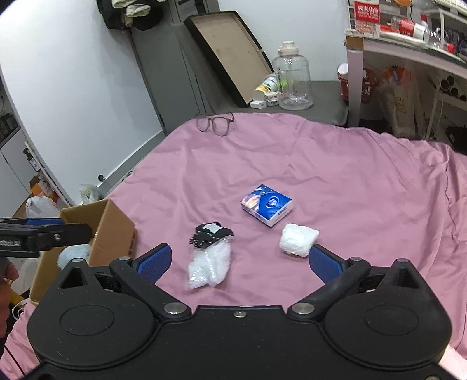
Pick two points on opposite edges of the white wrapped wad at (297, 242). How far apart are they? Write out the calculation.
Physical size: about 4.0 cm
Edges: (294, 255), (302, 225)
Size in pixels = sqrt((302 - 294)^2 + (255 - 225)^2) = 31 px
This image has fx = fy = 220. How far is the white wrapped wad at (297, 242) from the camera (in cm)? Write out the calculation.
Depth = focal length * physical size / size in pixels = 220 * 4.0 / 31 = 28.4 cm
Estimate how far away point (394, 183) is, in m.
0.313
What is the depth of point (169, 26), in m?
0.963
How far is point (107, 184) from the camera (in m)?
1.315
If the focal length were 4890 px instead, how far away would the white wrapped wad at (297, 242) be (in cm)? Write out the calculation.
Depth = focal length * physical size / size in pixels = 4890 * 4.0 / 31 = 631.0 cm
